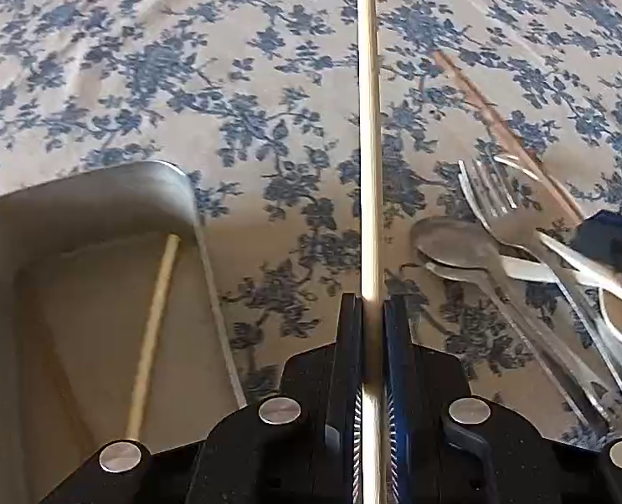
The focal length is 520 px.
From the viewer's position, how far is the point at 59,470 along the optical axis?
0.667 feet

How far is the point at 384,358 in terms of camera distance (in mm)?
107

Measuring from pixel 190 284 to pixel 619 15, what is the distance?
534 millimetres

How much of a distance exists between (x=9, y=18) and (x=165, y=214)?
388 mm

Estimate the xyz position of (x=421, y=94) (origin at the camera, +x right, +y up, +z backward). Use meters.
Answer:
(0.080, 0.115, -0.358)

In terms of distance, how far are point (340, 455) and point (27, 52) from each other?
0.477 m

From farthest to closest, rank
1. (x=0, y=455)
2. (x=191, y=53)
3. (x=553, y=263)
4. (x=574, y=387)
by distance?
(x=191, y=53)
(x=553, y=263)
(x=574, y=387)
(x=0, y=455)

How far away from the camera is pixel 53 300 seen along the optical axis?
0.255 m

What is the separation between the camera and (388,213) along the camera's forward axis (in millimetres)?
291

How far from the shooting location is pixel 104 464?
7.3 cm

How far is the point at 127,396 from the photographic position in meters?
0.227

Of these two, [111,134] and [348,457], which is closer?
[348,457]

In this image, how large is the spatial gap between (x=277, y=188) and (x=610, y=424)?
22.4 cm

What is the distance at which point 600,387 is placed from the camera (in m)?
0.222

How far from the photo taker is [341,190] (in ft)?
0.993

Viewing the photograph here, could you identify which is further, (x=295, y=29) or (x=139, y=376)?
(x=295, y=29)

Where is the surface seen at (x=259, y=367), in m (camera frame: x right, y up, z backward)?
(-0.025, -0.054, -0.238)

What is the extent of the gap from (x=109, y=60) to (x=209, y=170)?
172 millimetres

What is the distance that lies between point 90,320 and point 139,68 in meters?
0.226

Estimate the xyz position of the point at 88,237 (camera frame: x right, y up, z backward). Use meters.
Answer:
(-0.124, 0.005, -0.267)

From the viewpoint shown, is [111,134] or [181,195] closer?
[181,195]

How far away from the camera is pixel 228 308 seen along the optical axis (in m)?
0.256

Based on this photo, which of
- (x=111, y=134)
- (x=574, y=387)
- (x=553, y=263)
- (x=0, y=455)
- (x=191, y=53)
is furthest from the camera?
(x=191, y=53)
